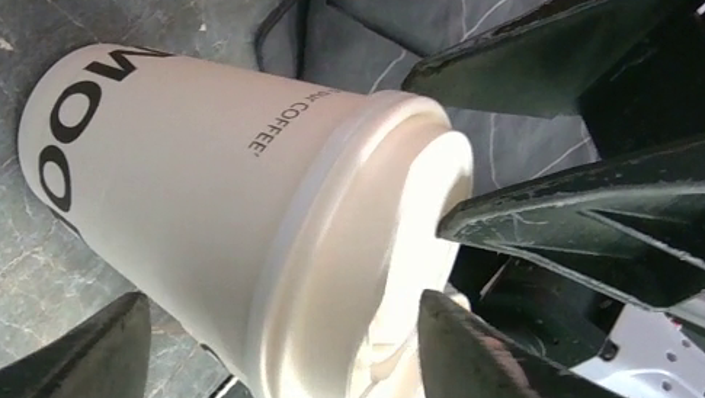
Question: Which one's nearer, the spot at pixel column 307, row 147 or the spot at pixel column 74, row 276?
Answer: The spot at pixel column 307, row 147

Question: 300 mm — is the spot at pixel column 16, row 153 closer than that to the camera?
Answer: Yes

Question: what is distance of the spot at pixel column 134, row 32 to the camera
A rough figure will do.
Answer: Approx. 211 mm

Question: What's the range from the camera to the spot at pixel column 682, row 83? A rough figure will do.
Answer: Approx. 205 mm

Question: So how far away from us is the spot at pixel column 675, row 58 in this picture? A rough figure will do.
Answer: Approx. 206 mm

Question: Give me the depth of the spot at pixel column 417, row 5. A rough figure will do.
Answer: Approx. 280 mm

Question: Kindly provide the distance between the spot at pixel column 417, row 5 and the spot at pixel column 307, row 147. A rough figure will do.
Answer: Approx. 164 mm

